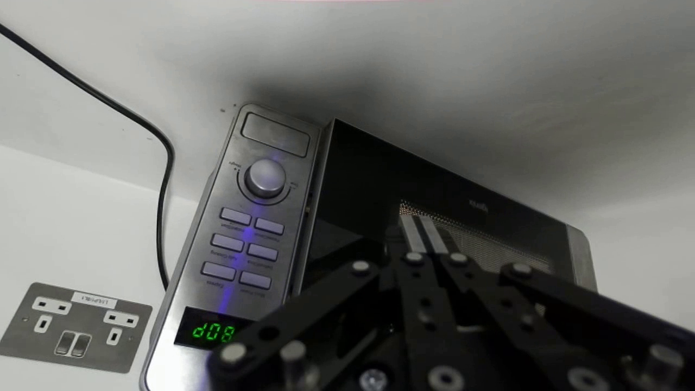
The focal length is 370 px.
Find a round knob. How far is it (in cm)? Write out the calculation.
Location: (266, 177)
Edge pixels: (257, 196), (274, 160)
Size in the image = √((274 − 257)² + (196 − 160)²) = 40 px
Real size ≈ 3.3 cm
Distance from the camera = focal length × real size ÷ size in the image = 370 × 3.3 ÷ 40 = 30.5 cm
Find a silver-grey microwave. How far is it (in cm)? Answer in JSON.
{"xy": [374, 180], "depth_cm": 33.9}
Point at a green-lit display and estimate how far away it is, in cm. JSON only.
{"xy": [209, 330], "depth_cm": 25.2}
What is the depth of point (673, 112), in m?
0.301
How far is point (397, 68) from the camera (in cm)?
30.0
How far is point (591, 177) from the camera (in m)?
0.391
